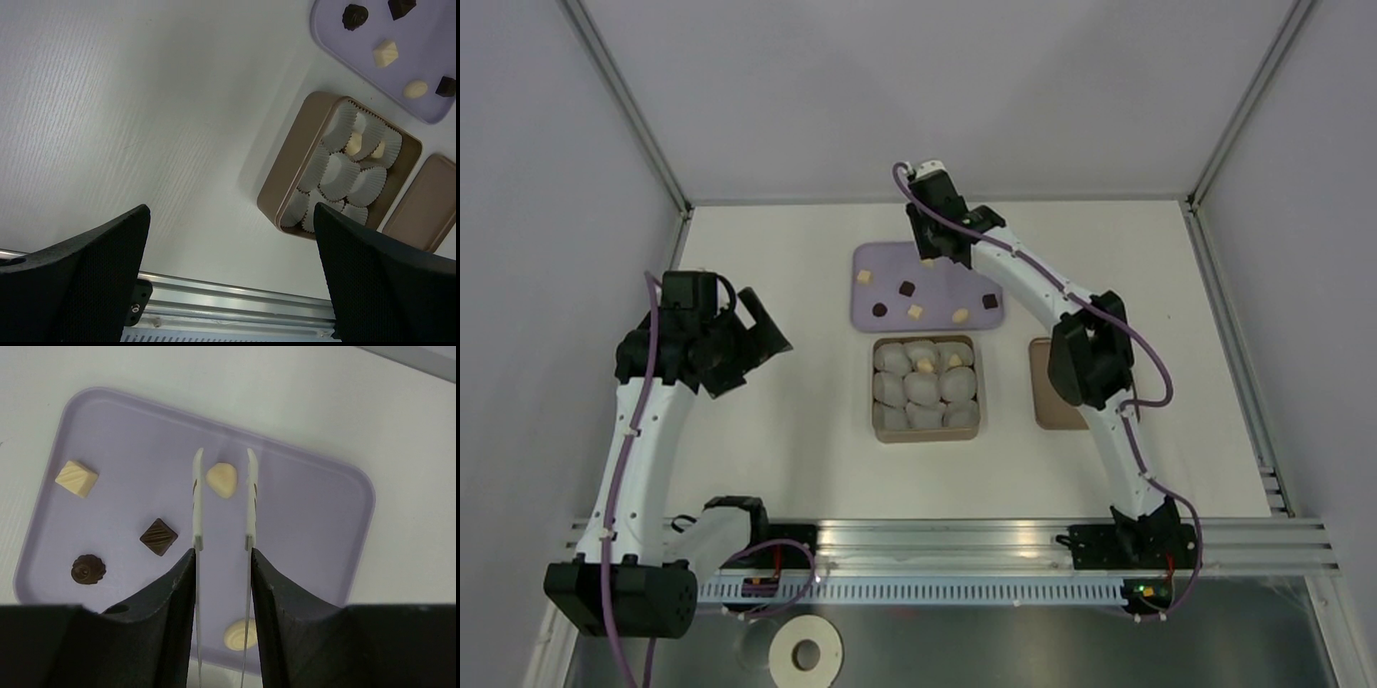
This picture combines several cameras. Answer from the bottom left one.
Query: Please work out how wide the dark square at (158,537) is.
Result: 2.5 centimetres.
